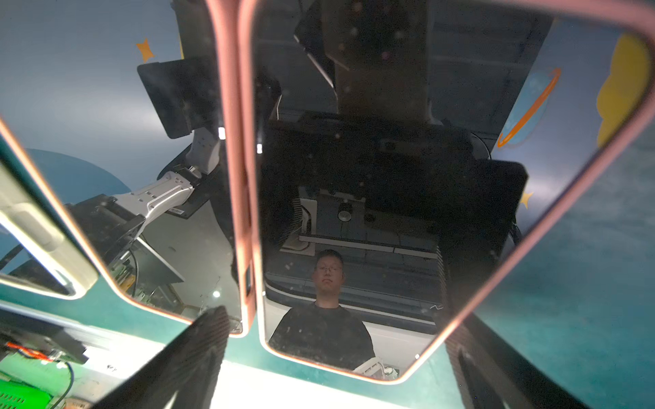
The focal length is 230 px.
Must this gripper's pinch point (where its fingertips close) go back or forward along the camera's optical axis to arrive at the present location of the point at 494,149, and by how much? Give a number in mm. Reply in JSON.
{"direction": "back", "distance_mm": 40}

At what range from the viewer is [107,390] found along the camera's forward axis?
343 millimetres

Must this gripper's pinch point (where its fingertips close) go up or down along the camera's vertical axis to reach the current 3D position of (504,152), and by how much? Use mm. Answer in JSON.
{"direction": "up", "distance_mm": 60}

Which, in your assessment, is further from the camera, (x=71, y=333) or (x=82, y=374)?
(x=82, y=374)

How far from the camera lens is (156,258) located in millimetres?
103

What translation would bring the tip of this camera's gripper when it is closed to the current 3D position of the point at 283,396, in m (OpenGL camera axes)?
(-0.042, -0.106, -0.098)

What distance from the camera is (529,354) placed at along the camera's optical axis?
100 mm

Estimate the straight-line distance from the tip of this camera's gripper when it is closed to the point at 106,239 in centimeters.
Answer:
10.6

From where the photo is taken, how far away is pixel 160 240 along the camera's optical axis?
0.312 feet

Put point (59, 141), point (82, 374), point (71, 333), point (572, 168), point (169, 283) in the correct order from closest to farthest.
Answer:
point (572, 168) → point (59, 141) → point (169, 283) → point (71, 333) → point (82, 374)

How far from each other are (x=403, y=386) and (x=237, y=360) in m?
0.118

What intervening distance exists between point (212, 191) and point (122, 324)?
0.180 meters

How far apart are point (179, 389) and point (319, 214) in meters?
0.067

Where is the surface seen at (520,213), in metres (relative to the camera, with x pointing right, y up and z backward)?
(0.052, -0.005, -0.062)

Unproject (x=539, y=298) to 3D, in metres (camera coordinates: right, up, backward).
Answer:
(0.075, -0.034, -0.080)

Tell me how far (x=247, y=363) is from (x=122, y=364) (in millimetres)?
169

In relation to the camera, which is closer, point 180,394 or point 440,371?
point 180,394

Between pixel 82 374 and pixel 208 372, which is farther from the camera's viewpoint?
pixel 82 374

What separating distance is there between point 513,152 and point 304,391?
0.208 m

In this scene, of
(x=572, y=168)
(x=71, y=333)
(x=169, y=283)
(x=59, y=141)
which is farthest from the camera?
(x=71, y=333)

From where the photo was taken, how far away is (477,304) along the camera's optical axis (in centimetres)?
8.2

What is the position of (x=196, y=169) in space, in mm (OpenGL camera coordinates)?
(-41, 8, -71)

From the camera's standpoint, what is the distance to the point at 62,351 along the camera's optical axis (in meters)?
0.218

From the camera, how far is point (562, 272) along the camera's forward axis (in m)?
0.072

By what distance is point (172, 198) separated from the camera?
8.1cm

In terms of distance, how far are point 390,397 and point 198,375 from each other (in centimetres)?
13.6

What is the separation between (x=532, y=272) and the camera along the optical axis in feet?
0.244
